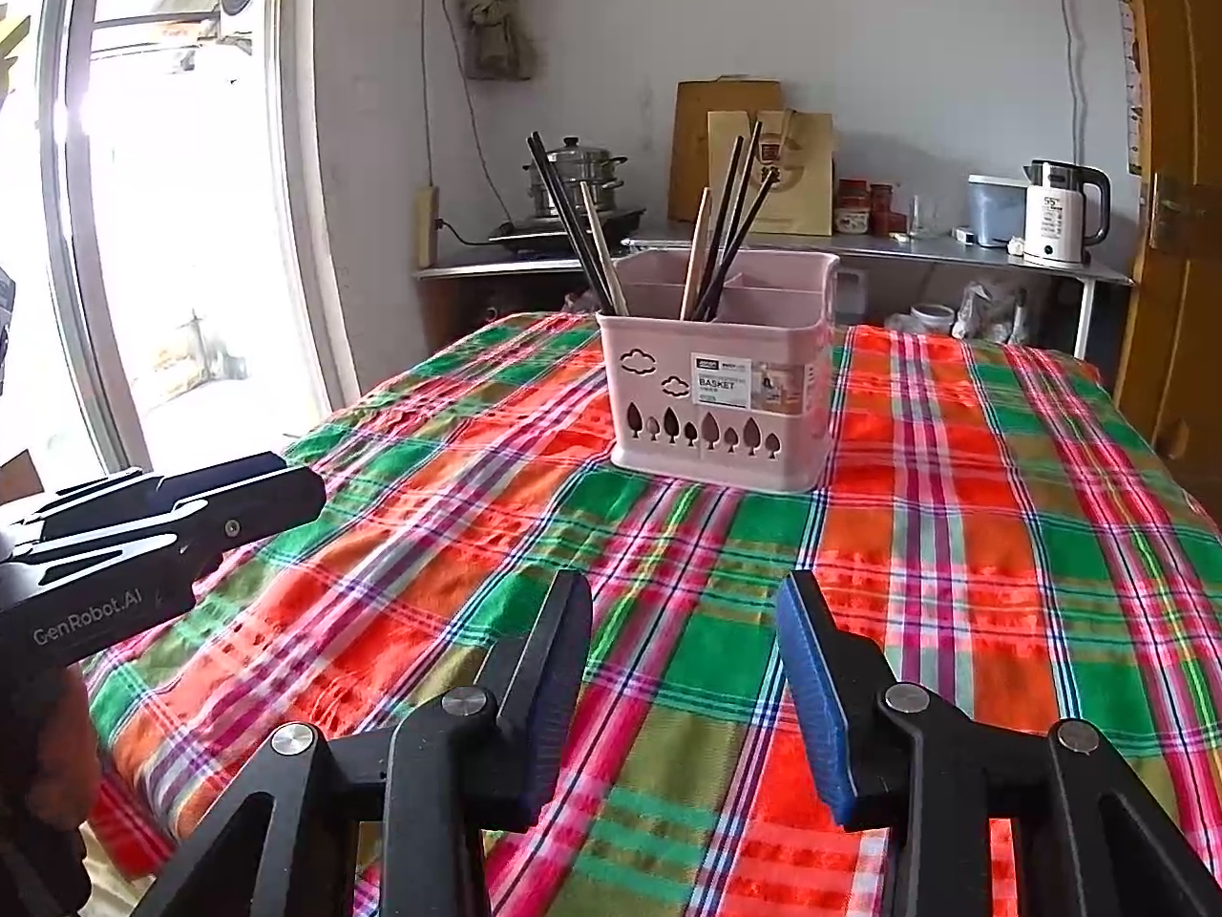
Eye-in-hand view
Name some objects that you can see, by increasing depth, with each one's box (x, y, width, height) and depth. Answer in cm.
pink plastic basket: [599, 250, 239, 243]; 36.1 cm
white electric kettle: [1023, 160, 88, 107]; 102.8 cm
brown paper bag: [708, 110, 127, 126]; 128.5 cm
glass jar: [833, 179, 38, 56]; 142.1 cm
steel cooking pot: [523, 137, 104, 82]; 143.1 cm
wooden cutting board: [668, 76, 117, 148]; 151.9 cm

